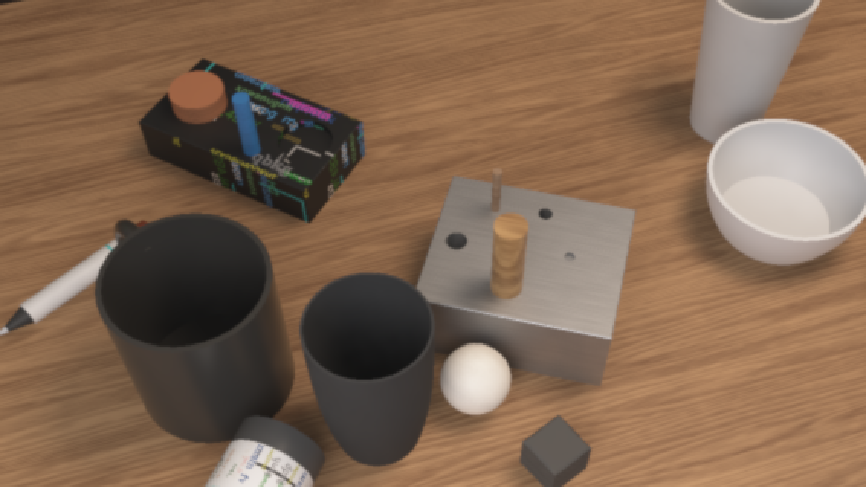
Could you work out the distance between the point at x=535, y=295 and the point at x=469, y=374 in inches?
2
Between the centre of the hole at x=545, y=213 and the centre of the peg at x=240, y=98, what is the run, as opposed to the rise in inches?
8
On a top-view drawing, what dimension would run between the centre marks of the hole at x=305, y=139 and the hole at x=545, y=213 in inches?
7
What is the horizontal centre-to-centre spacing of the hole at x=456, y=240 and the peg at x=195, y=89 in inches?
8
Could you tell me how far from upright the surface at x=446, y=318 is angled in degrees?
0
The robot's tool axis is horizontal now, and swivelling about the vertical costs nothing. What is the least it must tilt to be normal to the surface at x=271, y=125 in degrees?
90
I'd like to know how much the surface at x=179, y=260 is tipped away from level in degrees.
90
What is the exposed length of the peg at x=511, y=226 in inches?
2
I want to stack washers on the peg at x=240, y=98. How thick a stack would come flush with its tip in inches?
2
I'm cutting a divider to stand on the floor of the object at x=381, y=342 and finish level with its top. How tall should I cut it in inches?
4
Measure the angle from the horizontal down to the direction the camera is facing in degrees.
51
